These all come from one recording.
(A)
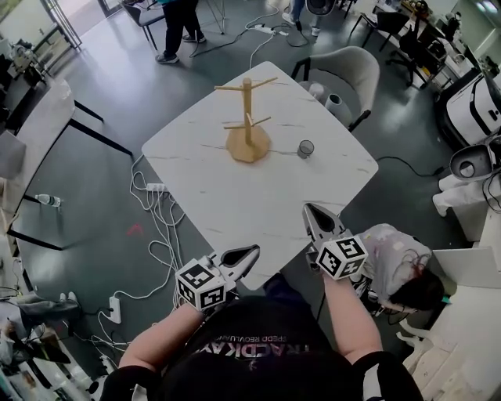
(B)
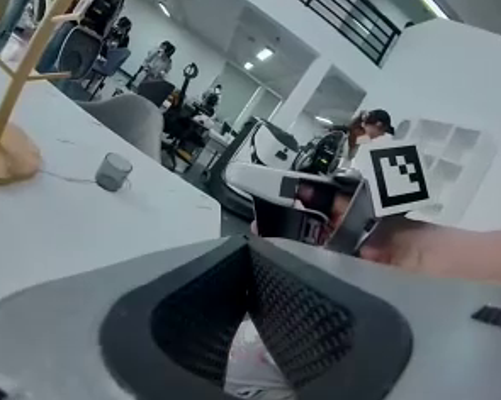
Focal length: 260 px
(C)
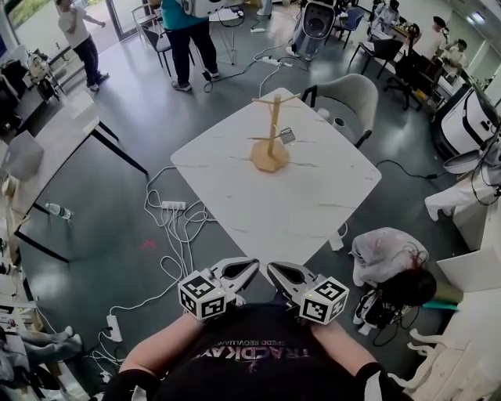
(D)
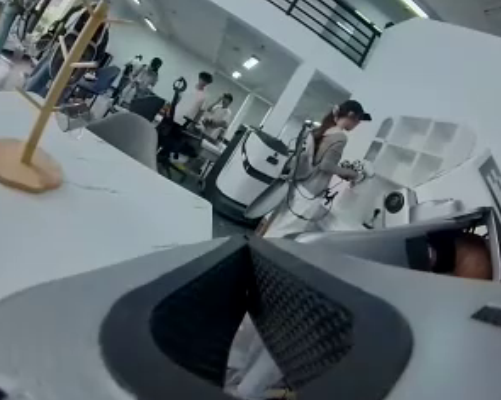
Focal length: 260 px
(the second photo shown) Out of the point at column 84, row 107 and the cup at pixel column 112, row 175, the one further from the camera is the point at column 84, row 107.
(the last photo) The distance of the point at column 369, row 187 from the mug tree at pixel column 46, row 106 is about 2.588 meters.
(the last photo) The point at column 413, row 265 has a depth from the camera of 0.125 meters.
